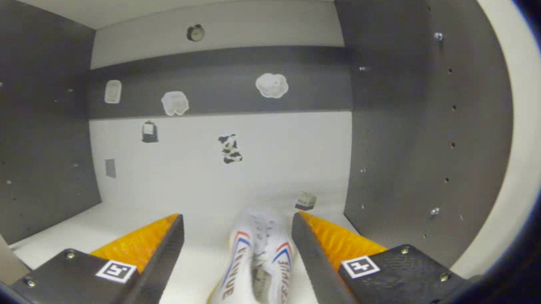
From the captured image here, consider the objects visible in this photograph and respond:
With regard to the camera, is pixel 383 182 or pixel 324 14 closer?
pixel 383 182

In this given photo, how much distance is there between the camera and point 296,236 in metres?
0.147

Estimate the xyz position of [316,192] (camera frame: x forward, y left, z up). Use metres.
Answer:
(0.364, -0.083, -0.081)

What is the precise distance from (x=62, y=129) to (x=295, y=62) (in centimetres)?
43.5

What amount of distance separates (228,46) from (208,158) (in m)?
0.216

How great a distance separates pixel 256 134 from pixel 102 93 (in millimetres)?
315

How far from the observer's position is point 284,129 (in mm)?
336

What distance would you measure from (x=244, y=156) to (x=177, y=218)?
0.701 feet

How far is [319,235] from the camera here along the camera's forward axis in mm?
118

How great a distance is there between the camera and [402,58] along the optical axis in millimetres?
165

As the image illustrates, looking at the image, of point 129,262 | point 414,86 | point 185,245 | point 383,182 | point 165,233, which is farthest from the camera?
point 185,245

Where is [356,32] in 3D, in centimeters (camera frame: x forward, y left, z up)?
(25.1, -13.8, 19.3)

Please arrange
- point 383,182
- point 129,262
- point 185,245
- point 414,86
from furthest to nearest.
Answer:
point 185,245 → point 383,182 → point 414,86 → point 129,262

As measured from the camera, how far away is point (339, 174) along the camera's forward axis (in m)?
0.359

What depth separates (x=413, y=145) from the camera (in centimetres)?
17.5

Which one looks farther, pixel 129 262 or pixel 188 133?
pixel 188 133

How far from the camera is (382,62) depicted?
208mm

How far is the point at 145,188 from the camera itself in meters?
0.346

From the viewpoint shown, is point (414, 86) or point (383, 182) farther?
point (383, 182)

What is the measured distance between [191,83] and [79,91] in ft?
0.795

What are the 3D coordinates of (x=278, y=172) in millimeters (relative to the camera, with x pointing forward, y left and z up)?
(351, -13, -38)

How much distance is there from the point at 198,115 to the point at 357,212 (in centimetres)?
31.7

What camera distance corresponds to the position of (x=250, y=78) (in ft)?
1.032
